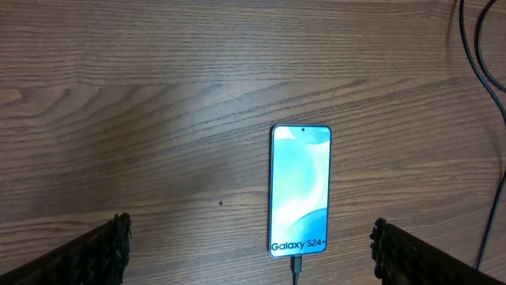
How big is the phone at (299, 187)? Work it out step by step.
True size ≈ 15.7 cm
Endpoints: (298, 255), (301, 125)
Apparent size = √((301 - 298)² + (255 - 125)²) = 130 px
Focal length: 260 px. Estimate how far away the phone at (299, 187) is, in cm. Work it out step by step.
Depth = focal length · true size / apparent size = 260 · 15.7 / 130 = 31.4 cm
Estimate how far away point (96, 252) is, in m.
0.077
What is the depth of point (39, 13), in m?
0.237
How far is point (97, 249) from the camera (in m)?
0.078
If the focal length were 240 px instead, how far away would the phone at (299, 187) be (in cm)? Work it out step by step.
Depth = focal length · true size / apparent size = 240 · 15.7 / 130 = 29.0 cm
